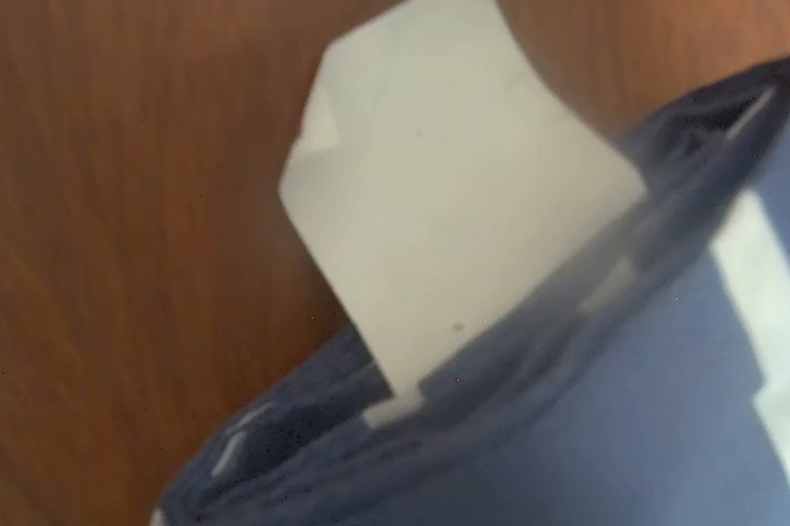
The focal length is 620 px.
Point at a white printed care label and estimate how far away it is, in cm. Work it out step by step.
Pixel: (452, 183)
Opposite edges: (316, 263), (551, 91)
Span in the image = √((551 − 316)² + (263 − 91)²) = 291 px
Physical span ≈ 4.4 cm
Depth = focal length × physical span ÷ span in the image = 620 × 4.4 ÷ 291 = 9.4 cm
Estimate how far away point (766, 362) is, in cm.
7.9
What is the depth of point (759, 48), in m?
0.112
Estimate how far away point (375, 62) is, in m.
0.087
